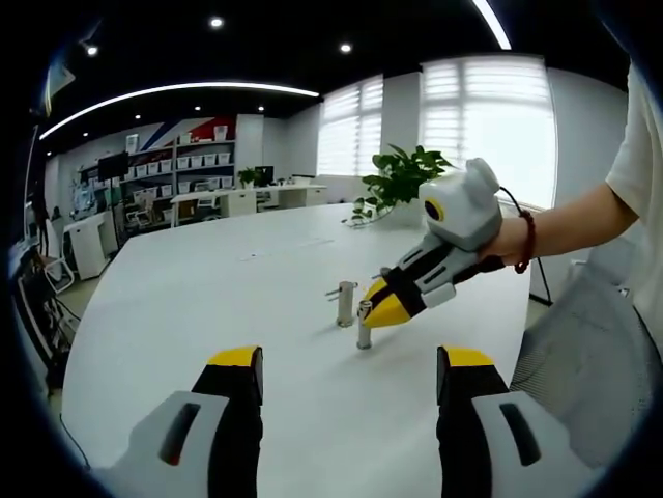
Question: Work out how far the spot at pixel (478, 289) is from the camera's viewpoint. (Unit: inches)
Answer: It's about 16.2 inches away.

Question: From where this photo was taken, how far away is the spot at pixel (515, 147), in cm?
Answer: That's 162.5 centimetres.

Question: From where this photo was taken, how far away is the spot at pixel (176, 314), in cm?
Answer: It's 27.1 centimetres away.

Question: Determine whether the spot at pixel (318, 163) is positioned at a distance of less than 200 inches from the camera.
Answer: yes

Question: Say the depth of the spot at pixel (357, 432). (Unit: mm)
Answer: 150 millimetres or so.

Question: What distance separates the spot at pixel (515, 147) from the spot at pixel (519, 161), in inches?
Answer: Best guess: 6.2 inches.

